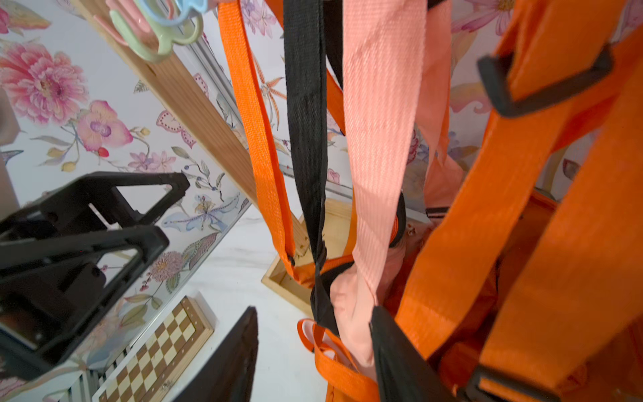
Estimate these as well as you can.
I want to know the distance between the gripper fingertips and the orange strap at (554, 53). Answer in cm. That's about 11.3cm.
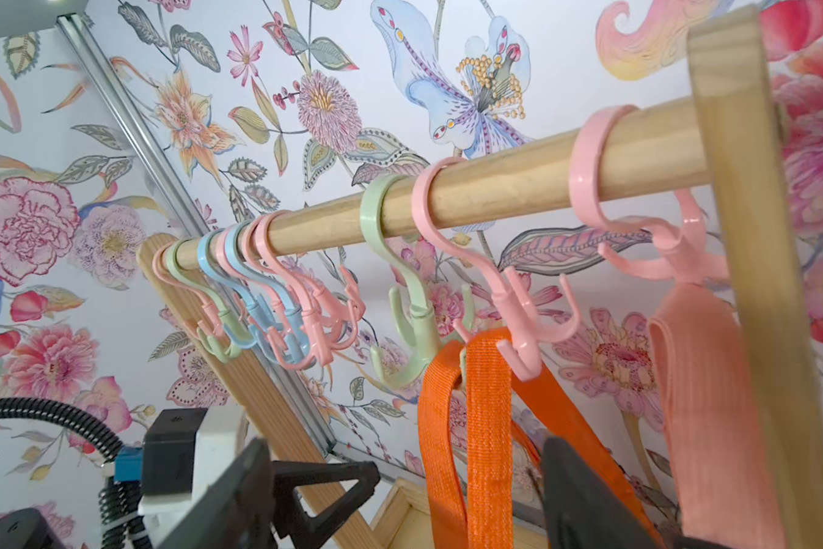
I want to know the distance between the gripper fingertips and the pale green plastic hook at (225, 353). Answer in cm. That's about 43.0cm.
